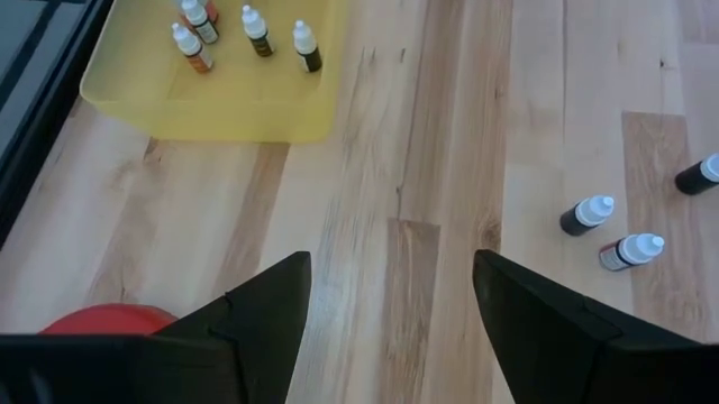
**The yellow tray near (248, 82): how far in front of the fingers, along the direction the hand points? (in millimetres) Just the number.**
255

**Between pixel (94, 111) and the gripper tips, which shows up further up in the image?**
Pixel (94, 111)

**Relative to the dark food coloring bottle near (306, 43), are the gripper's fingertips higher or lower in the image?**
Lower

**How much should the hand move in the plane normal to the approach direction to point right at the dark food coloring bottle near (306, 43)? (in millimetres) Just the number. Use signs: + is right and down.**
-57, -79

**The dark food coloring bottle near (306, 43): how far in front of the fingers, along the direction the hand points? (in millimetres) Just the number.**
229

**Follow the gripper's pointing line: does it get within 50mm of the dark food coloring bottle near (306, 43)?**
Nope

